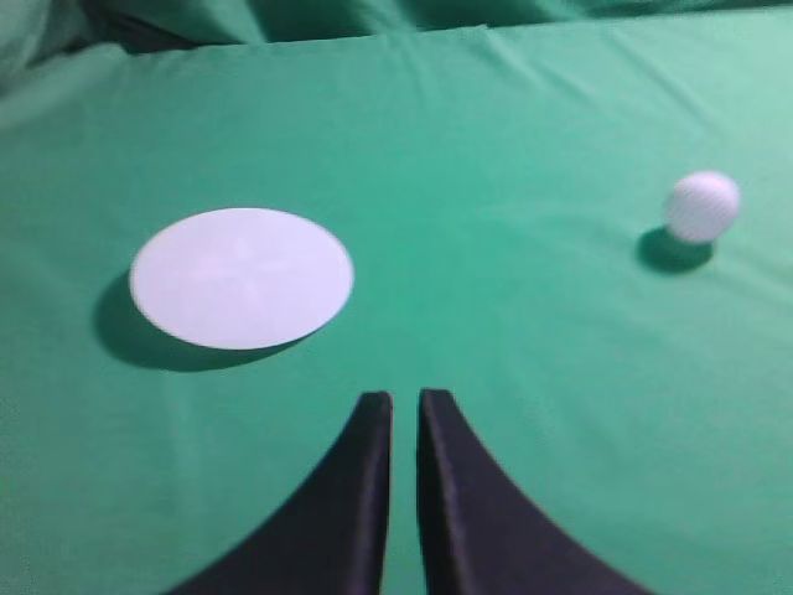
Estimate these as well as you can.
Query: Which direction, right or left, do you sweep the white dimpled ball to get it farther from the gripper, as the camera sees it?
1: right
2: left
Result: 1
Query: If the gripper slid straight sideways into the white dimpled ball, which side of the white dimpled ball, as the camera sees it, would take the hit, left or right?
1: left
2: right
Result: 1
